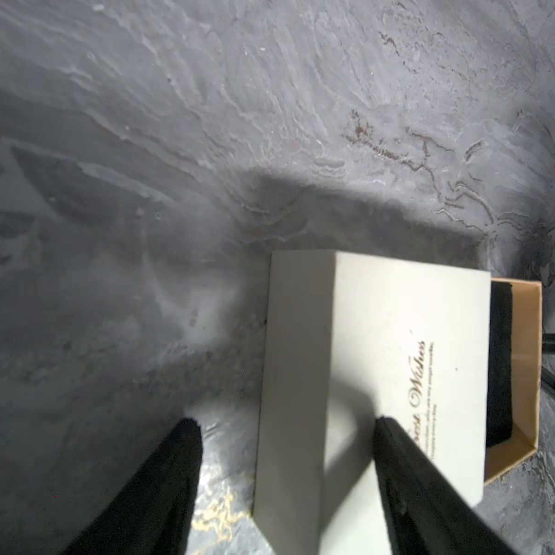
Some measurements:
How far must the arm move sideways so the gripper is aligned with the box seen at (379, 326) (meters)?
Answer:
0.028 m right
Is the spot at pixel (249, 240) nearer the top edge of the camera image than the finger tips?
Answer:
Yes
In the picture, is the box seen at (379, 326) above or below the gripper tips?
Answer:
Above
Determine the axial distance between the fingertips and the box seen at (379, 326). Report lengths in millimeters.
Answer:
Around 15 mm
